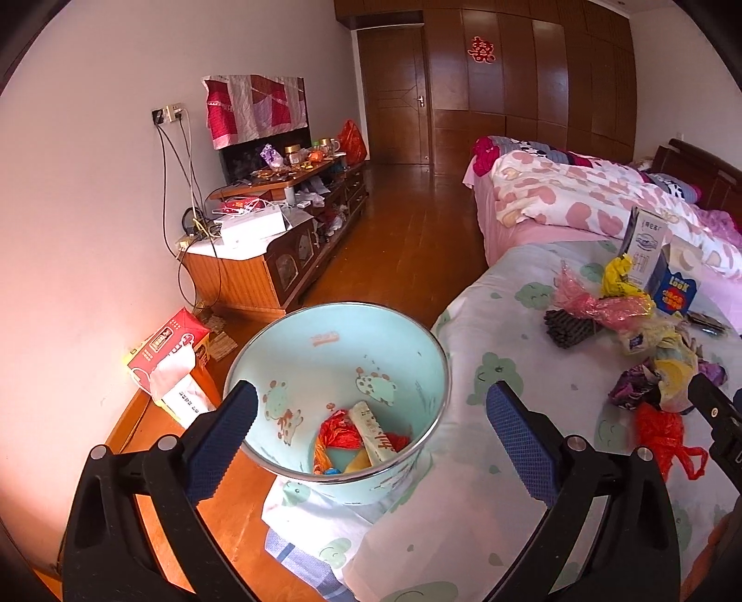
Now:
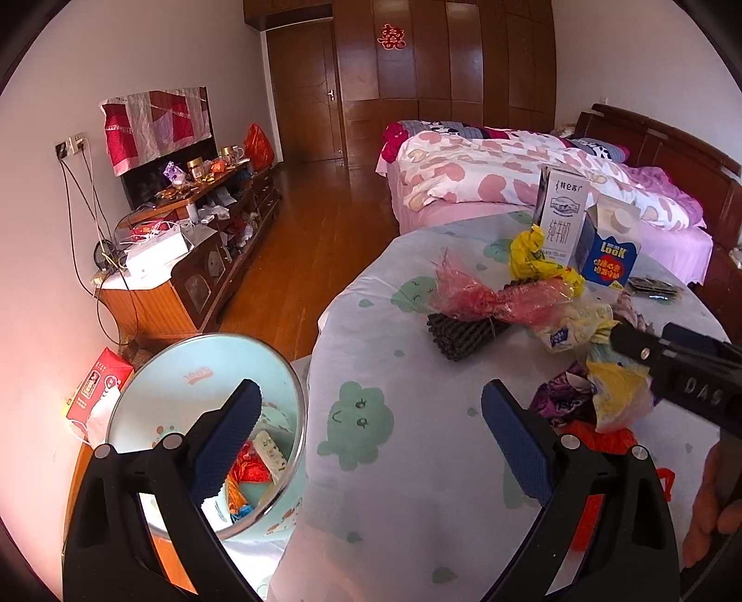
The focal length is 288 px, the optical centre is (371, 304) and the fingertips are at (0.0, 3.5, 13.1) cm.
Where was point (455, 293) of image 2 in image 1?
[571, 296]
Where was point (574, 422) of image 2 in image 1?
[642, 403]
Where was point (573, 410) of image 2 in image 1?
[643, 394]
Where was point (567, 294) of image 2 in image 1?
[645, 309]
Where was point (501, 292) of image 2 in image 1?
[601, 300]
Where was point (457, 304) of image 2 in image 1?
[572, 305]
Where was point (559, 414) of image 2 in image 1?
[633, 396]
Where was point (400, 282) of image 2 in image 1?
[521, 284]
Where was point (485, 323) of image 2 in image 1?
[588, 322]
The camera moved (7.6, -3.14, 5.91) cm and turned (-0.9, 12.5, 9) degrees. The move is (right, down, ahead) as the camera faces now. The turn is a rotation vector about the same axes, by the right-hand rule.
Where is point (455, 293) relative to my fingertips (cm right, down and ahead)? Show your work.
In image 1: (571, 296)
Lens distortion: too large to triangulate
Depth by eye: about 21.3 cm
Right of the camera: about 6.4 cm
Down from the camera: about -0.8 cm
From the fingertips = (right, down, depth) - fingertips = (6.4, -0.8, 21.3) - (0.0, 3.5, 13.1) = (6.4, -4.3, 8.2) cm
Is that point where the fingertips would close? no
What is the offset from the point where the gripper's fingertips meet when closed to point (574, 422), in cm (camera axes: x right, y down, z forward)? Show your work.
In image 1: (642, 403)
Lens distortion: too large to triangulate
Depth by eye: about 14.5 cm
Right of the camera: about 13.7 cm
Down from the camera: about 7.9 cm
From the fingertips = (right, down, depth) - fingertips = (13.7, 7.9, 14.5) - (0.0, 3.5, 13.1) = (13.7, 4.4, 1.4) cm
Is that point where the fingertips would close? no
